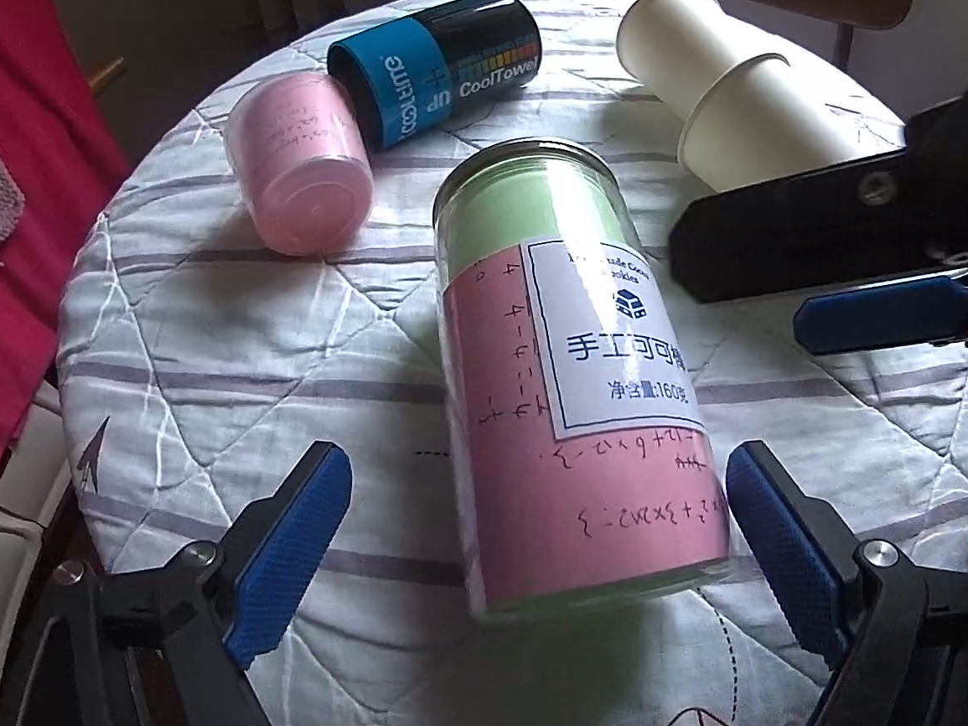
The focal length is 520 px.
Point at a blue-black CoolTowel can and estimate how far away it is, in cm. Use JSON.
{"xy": [438, 64], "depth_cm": 22.7}
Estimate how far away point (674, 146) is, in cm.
25.0
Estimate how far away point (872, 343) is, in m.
0.13
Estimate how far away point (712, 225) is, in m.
0.08
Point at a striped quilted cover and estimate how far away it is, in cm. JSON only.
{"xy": [229, 357], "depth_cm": 17.8}
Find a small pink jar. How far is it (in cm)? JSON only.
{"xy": [300, 164], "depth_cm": 17.7}
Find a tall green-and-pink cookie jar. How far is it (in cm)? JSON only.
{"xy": [571, 374], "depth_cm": 10.7}
